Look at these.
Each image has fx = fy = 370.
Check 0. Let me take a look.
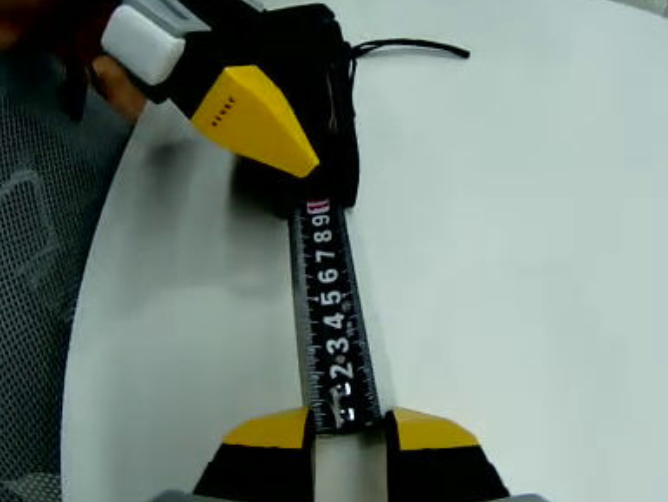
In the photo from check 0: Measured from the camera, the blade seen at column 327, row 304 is 14.1 centimetres away.
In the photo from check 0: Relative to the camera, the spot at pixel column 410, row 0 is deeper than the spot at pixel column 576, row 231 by 18.6 centimetres.
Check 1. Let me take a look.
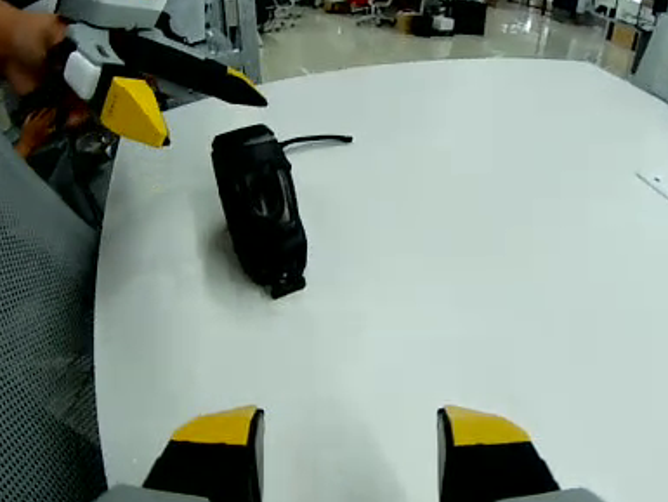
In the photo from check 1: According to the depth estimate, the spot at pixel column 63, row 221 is 25.9 centimetres from the camera.
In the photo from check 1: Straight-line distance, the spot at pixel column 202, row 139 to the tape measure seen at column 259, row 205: 25.4 centimetres.
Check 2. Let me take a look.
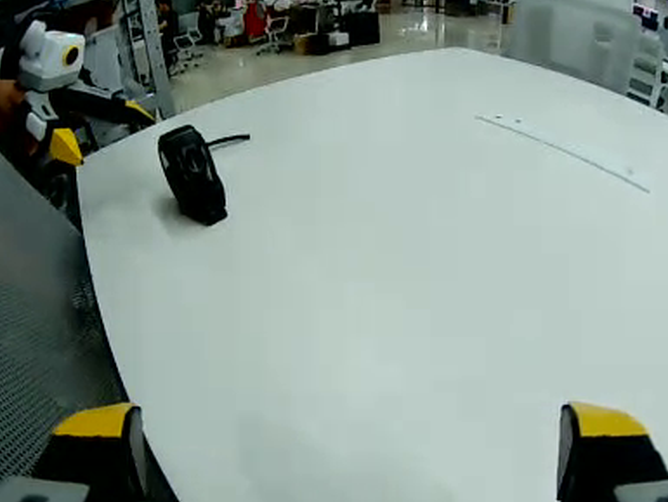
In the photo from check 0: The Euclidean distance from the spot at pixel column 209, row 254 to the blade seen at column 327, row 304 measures 7.2 centimetres.
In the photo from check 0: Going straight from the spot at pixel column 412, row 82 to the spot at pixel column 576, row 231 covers 15.7 centimetres.
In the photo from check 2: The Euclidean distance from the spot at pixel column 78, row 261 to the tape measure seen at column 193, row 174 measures 17.8 centimetres.
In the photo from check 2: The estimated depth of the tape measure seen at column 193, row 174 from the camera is 34.1 centimetres.
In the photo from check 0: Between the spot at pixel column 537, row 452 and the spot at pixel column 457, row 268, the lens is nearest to the spot at pixel column 537, row 452.
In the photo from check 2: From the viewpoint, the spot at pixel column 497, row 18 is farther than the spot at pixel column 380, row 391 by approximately 463.9 centimetres.
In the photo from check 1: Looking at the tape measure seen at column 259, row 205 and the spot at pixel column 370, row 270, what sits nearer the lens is the tape measure seen at column 259, row 205.
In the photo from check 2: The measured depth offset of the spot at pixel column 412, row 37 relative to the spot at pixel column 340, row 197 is 406.9 centimetres.
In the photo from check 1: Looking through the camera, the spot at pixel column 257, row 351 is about 20.8 centimetres away.
